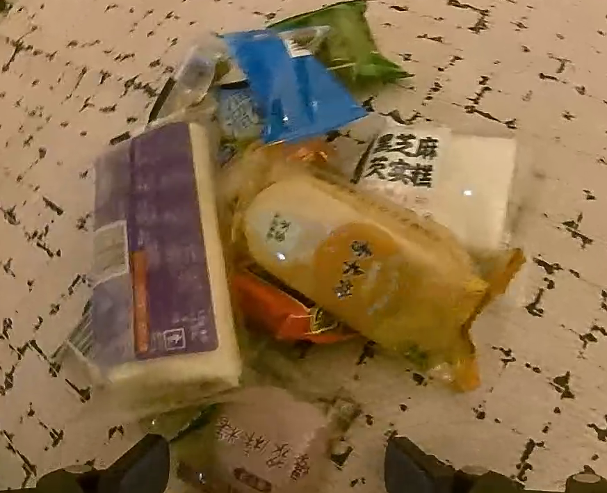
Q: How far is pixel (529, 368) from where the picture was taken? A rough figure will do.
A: The depth is 16 centimeters.
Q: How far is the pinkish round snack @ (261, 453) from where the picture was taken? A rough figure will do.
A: The depth is 14 centimeters.
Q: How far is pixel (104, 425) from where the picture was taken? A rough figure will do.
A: The depth is 18 centimeters.
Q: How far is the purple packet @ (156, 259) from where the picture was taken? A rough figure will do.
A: The depth is 16 centimeters.
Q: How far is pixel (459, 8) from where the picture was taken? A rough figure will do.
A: The depth is 26 centimeters.
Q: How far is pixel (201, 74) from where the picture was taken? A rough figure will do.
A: The depth is 23 centimeters.
